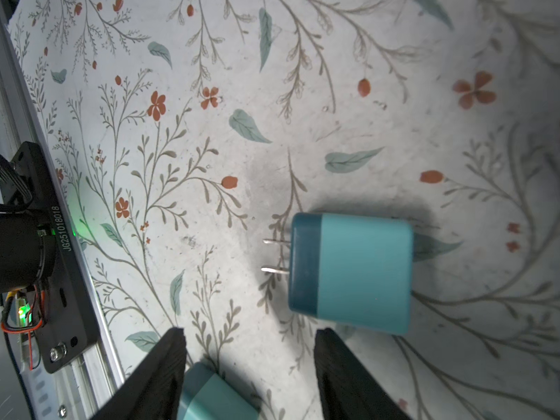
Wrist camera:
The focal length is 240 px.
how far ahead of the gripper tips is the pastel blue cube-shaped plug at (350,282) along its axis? Approximately 0.008 meters.
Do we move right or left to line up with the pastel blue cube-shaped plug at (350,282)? Right.
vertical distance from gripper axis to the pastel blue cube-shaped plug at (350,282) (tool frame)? Up by 0.022 meters.
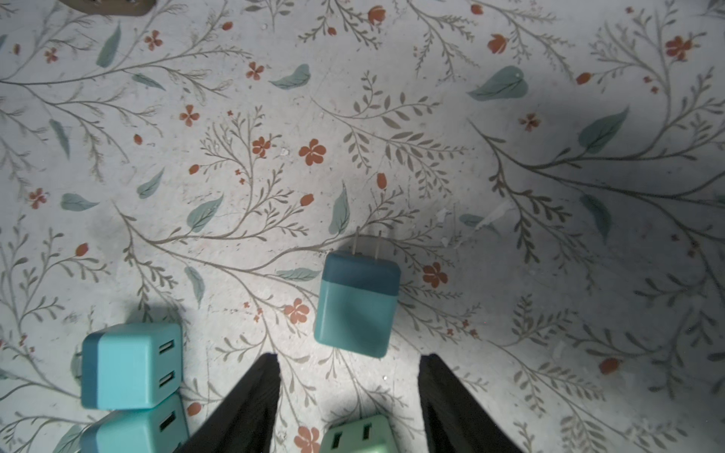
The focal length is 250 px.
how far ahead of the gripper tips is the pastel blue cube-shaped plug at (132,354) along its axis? Approximately 0.037 meters.
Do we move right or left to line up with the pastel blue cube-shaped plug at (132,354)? Left.
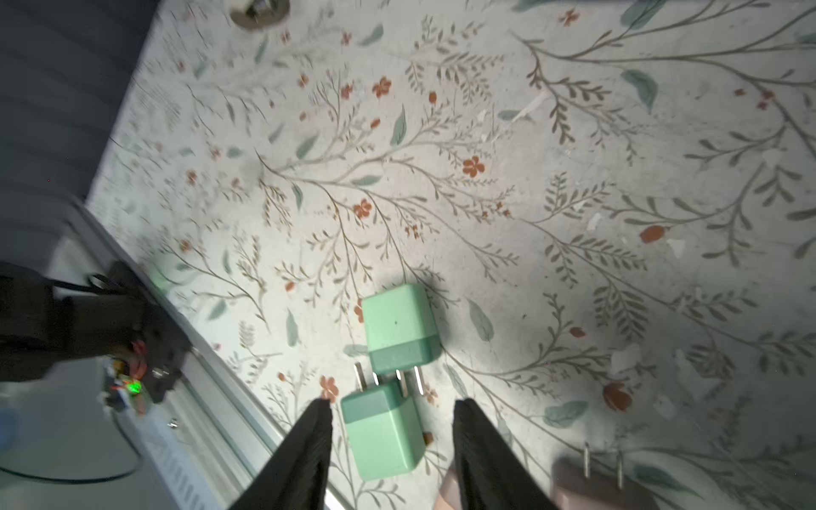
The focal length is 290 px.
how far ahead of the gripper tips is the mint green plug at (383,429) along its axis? Approximately 0.045 meters.
